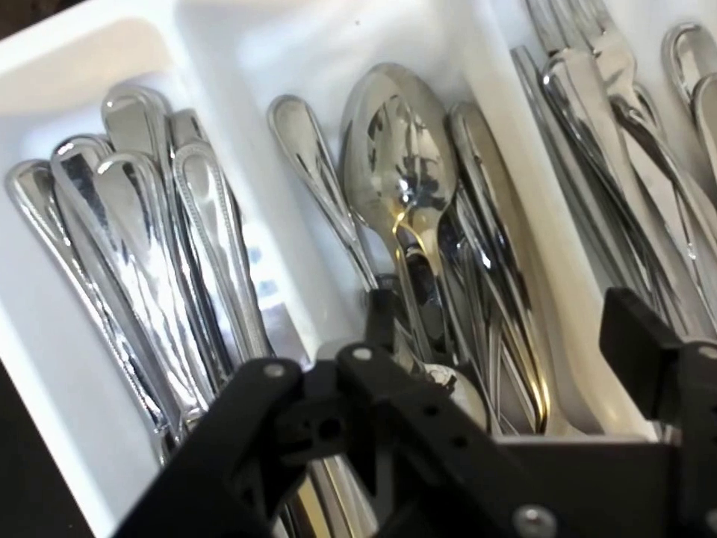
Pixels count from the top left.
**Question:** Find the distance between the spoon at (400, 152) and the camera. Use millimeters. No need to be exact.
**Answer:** 204

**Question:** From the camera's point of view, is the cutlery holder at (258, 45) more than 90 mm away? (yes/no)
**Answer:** Yes.

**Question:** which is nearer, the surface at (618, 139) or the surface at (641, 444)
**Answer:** surface at (641, 444)

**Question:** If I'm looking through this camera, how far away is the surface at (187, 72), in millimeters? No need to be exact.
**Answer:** 184

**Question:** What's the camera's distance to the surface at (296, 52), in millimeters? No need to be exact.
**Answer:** 211

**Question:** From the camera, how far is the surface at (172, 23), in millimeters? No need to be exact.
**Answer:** 190

